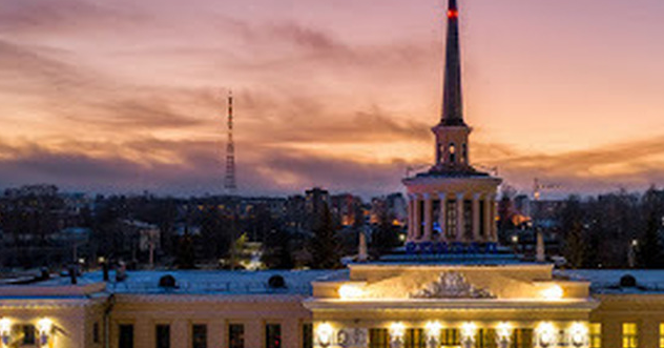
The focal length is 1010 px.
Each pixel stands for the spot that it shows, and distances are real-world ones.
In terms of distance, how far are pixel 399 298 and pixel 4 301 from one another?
2113cm

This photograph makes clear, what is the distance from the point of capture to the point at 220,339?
57206 mm

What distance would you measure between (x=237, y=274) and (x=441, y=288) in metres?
15.5

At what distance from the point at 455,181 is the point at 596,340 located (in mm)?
11732

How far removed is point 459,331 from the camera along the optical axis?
5212 cm

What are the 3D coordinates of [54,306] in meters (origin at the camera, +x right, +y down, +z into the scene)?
(-14.58, 7.00, 55.90)

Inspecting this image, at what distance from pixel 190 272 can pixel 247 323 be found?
778 cm

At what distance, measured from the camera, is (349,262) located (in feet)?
177

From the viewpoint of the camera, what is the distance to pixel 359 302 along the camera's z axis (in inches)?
2046

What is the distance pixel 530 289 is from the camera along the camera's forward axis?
51.5 m

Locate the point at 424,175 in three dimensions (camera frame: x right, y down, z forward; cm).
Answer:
(533, 8, 5762)

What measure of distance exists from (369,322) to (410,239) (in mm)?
7587

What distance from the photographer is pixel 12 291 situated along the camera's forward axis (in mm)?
56498

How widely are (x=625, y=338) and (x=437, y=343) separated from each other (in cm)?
1127

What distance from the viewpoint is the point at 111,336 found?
58163 mm

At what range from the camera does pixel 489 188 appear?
57.0 metres

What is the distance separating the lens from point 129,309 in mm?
57995

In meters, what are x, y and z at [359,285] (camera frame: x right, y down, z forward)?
(1.47, 5.74, 52.32)
